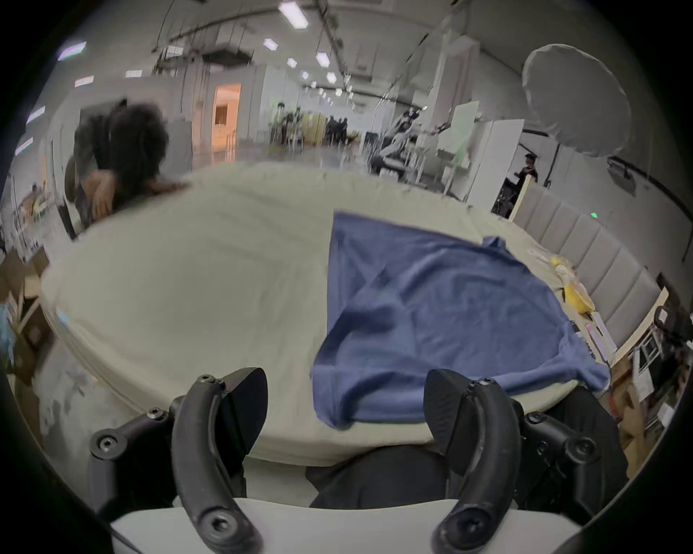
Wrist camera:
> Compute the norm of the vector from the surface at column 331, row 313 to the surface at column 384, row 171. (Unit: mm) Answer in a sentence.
Going straight from the surface at column 331, row 313 to the surface at column 384, row 171 covers 3664 mm.
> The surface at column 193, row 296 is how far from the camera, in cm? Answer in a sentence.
In this image, the depth of the surface at column 193, row 296 is roughly 20.2 cm.
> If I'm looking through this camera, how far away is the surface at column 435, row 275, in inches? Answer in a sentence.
From the viewpoint of this photo, the surface at column 435, row 275 is 13.0 in away.
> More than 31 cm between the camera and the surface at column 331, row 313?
No.
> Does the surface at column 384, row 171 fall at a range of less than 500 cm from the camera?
Yes.
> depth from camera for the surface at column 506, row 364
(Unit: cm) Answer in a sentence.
From where the picture was taken, the surface at column 506, row 364 is about 21.5 cm away.
